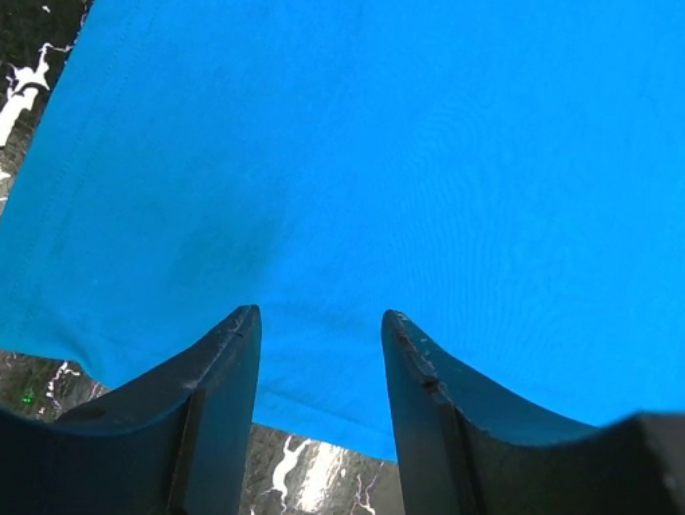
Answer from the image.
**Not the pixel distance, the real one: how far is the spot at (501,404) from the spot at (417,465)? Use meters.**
About 0.027 m.

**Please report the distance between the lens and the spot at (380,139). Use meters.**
About 0.244 m.

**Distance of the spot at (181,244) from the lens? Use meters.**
About 0.210 m.

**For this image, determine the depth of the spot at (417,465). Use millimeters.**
About 101 mm.

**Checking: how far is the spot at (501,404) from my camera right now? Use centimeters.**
About 8.3 cm.

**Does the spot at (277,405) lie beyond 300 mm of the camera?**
No.

